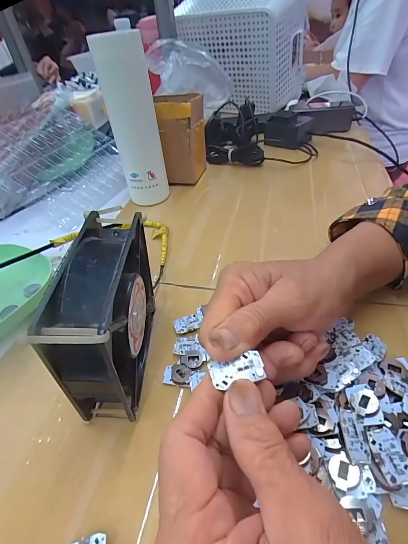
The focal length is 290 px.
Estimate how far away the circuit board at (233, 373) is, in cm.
16.1
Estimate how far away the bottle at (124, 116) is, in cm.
40.7
